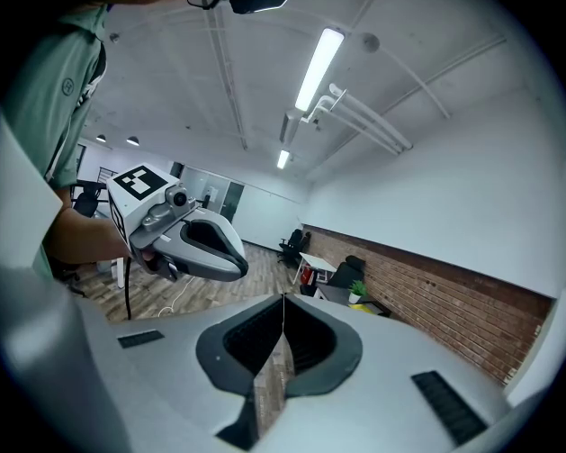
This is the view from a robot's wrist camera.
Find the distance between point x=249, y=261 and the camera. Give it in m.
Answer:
It's roughly 3.367 meters from the lens.
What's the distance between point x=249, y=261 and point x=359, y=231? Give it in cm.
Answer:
Somewhere around 260.4 centimeters.
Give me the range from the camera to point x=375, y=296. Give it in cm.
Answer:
138.8 centimeters from the camera.
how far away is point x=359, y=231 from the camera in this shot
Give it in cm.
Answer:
That's 194.5 centimeters.
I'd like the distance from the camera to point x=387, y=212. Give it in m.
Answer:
Roughly 1.510 meters.
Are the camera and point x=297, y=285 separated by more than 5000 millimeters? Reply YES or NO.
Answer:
NO.
